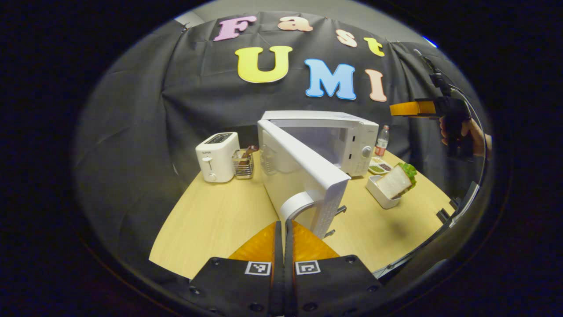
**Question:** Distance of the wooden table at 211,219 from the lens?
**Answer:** 35.2 centimetres, roughly.

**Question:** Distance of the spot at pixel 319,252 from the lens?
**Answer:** 7.8 centimetres, roughly.

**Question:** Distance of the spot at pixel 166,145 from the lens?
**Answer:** 67.1 centimetres, roughly.

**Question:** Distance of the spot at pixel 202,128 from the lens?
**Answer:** 74.0 centimetres, roughly.

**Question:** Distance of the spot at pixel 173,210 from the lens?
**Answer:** 35.7 centimetres, roughly.

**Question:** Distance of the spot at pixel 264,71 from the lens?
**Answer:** 65.7 centimetres, roughly.

